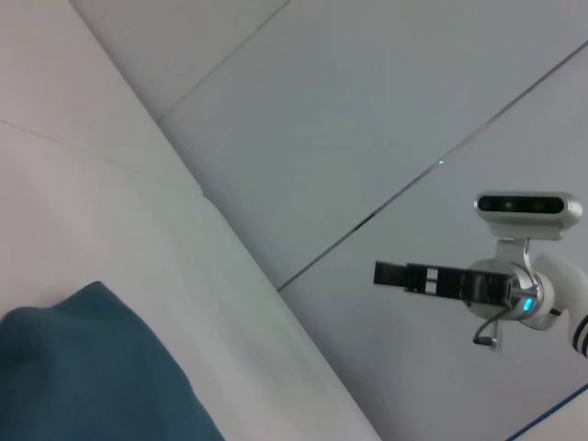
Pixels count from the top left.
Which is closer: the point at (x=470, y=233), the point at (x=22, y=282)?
The point at (x=22, y=282)
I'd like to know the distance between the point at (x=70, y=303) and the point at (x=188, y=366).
~16.0 centimeters
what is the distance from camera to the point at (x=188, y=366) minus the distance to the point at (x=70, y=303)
~13.2 centimeters
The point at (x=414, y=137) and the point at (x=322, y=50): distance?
~21.4 centimeters
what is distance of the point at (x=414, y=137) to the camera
~87.4 centimeters
